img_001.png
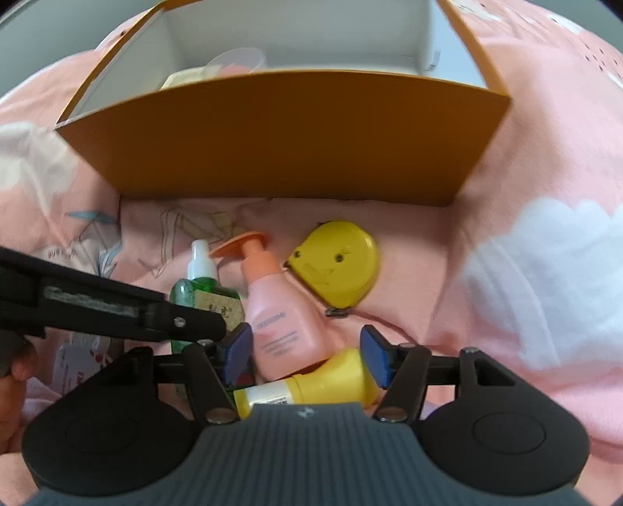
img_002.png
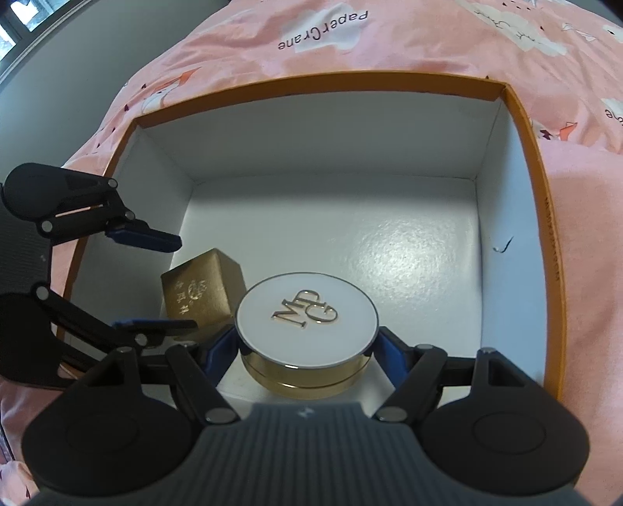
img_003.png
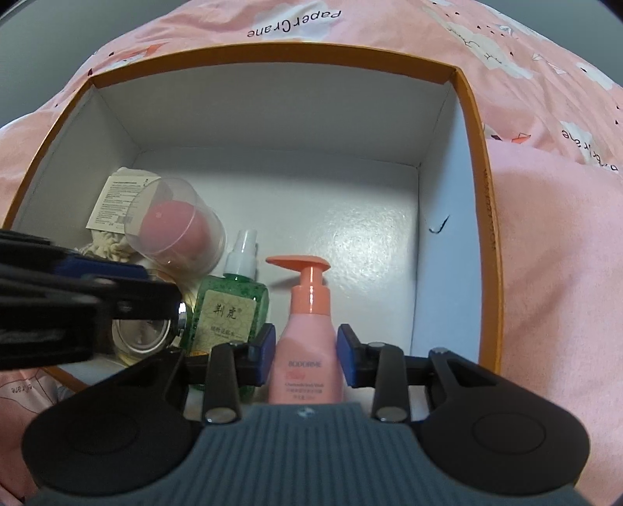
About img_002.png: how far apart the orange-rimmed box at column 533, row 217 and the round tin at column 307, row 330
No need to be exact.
~13 cm
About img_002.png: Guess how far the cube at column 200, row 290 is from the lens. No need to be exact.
~21 cm
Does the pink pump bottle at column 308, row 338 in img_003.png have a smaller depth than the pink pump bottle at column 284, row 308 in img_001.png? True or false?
true
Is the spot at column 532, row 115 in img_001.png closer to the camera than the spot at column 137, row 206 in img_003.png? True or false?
true
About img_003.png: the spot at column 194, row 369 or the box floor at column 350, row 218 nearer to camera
the spot at column 194, row 369
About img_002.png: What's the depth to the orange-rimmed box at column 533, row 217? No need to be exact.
~12 cm
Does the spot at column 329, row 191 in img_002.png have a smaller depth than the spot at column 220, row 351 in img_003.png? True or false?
false
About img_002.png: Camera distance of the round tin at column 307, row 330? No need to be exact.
~13 cm
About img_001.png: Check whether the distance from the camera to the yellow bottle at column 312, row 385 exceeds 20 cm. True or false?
false
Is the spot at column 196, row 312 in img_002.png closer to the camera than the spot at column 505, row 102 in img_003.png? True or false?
true
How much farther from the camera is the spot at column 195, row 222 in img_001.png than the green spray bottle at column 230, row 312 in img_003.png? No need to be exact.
4 cm
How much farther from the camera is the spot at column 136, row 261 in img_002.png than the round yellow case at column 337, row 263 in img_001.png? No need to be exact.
5 cm
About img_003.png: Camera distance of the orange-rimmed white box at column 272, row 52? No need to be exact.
~16 cm
